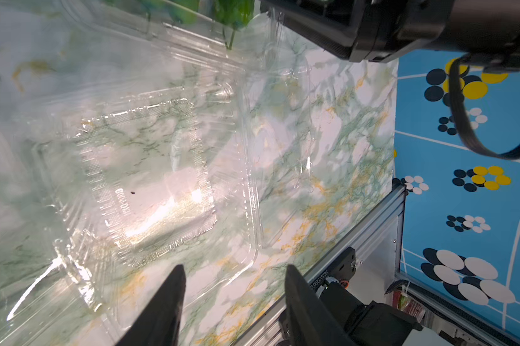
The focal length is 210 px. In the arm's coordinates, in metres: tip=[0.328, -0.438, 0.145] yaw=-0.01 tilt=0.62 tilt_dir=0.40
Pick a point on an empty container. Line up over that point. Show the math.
Empty container: pixel (147, 176)
Going straight down, the gripper lands at: (156, 190)
Offset right in the picture ≈ -0.006 m
Offset up in the picture ≈ 0.014 m
Picture right, in the arm's axes = (cos(yaw), sin(yaw)) = (cos(-0.01), sin(-0.01)) = (1.000, -0.010)
Picture up, in the arm's axes = (-sin(yaw), cos(yaw)) = (0.010, 1.000)
Move = offset right * picture right + offset up * picture up = -0.006 * (1.000, -0.010) + 0.014 * (0.010, 1.000) = (-0.006, 0.014) m
New position = tip + move = (0.328, -0.438) + (-0.006, 0.014) = (0.322, -0.424) m
Distance to move = sqrt((-0.006)^2 + 0.014^2) = 0.015 m
Lined up before moving (within 0.02 m)? 0.015 < 0.02, so yes
